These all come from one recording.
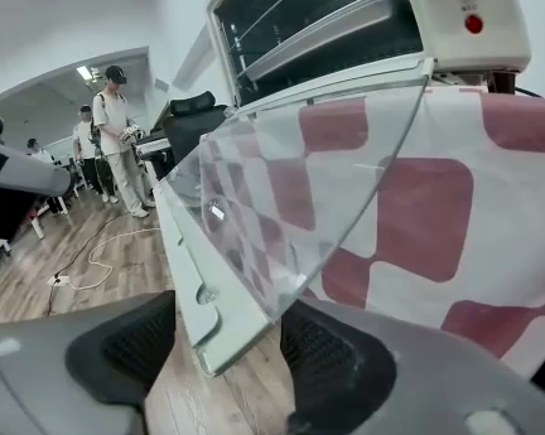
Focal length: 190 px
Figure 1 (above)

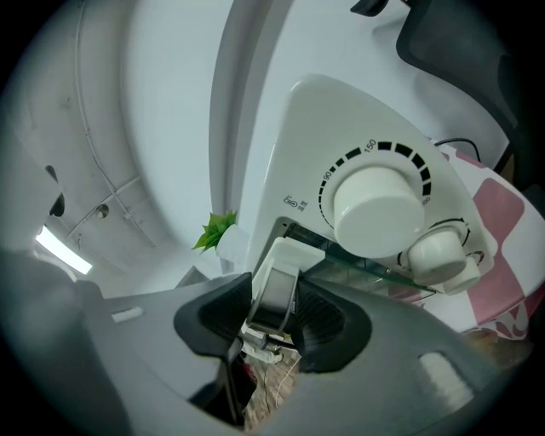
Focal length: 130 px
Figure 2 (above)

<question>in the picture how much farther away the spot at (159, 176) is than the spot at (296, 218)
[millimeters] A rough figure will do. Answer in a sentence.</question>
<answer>I'd say 899 millimeters.</answer>
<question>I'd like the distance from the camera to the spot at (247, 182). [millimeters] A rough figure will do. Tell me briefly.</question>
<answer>Around 823 millimeters.</answer>
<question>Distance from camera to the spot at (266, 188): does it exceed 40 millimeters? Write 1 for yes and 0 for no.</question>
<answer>1</answer>
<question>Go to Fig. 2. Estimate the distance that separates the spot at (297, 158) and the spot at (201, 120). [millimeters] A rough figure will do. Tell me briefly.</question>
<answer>Looks like 694 millimeters.</answer>
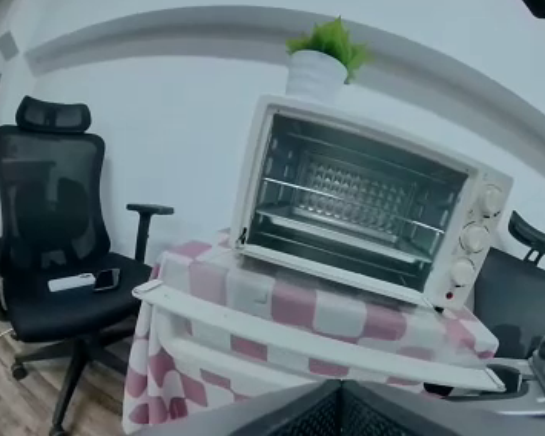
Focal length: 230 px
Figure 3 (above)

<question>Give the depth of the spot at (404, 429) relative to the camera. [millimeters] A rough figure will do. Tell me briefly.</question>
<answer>42 millimeters from the camera.</answer>
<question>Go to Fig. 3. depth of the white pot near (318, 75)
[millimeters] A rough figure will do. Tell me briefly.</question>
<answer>Close to 370 millimeters.</answer>
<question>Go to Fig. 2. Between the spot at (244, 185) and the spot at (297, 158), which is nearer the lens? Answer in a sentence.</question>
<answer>That's the spot at (297, 158).</answer>
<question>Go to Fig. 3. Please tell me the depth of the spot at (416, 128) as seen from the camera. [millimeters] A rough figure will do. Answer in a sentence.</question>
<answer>It's 776 millimeters away.</answer>
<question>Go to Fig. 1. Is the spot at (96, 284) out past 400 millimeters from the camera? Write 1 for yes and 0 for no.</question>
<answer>1</answer>
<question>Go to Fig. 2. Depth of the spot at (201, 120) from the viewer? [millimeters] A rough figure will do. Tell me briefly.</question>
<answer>About 477 millimeters.</answer>
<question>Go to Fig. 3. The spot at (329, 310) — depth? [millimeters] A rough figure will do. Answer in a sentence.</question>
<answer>It's about 301 millimeters away.</answer>
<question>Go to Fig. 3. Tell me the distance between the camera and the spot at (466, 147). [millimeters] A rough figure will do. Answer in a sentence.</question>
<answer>The depth is 722 millimeters.</answer>
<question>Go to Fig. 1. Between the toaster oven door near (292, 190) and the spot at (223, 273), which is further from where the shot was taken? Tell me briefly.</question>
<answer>The toaster oven door near (292, 190).</answer>
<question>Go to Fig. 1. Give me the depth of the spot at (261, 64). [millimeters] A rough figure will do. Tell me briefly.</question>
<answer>Estimated at 255 millimeters.</answer>
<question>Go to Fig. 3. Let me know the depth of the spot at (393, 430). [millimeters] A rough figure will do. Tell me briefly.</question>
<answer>Somewhere near 45 millimeters.</answer>
